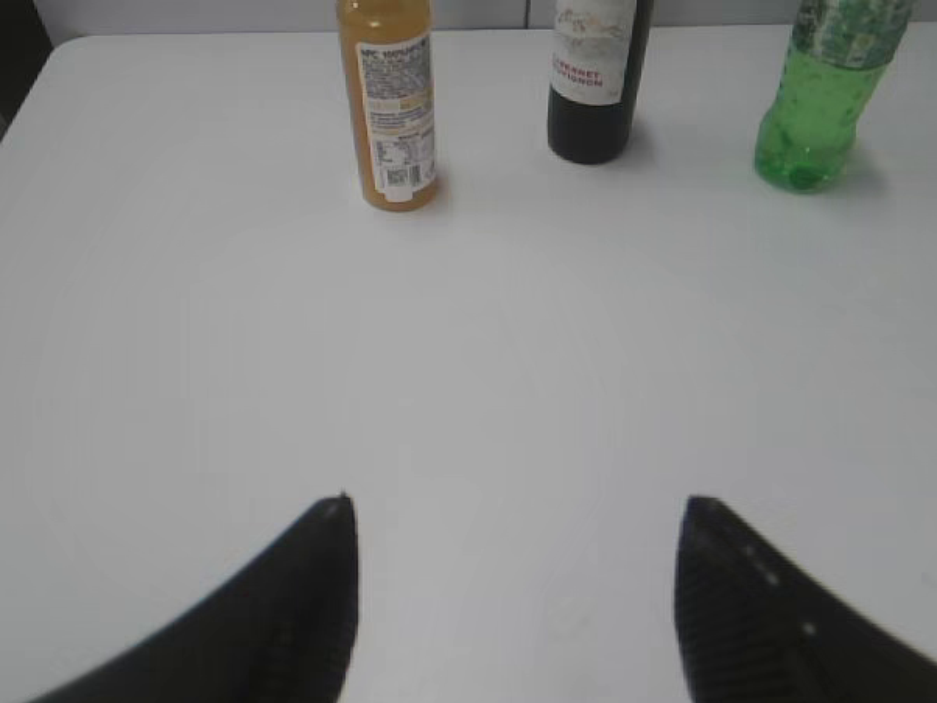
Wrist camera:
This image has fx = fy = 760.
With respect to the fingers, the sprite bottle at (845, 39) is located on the right.
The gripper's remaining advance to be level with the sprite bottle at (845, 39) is 372 millimeters.
